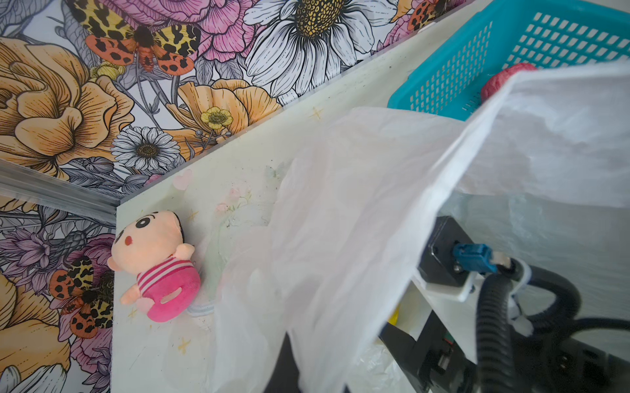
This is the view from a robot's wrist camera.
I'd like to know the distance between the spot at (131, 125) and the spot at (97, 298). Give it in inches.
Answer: Approx. 13.7 in.
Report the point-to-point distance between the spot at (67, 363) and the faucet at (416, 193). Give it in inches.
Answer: No faucet in view.
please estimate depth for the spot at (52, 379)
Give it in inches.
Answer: Approx. 14.1 in.
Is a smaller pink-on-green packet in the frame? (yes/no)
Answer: No.
